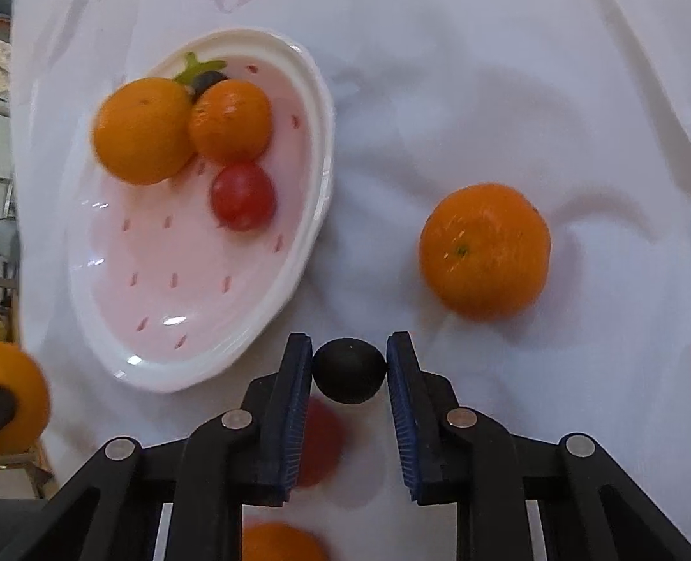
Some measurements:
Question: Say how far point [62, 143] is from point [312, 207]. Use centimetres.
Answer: 28.0

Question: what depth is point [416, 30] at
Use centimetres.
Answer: 14.4

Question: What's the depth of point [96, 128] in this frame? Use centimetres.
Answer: 17.3

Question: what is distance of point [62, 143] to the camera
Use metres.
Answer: 0.264

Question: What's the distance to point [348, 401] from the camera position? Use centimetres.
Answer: 12.3

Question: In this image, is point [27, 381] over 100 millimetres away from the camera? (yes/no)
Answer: Yes

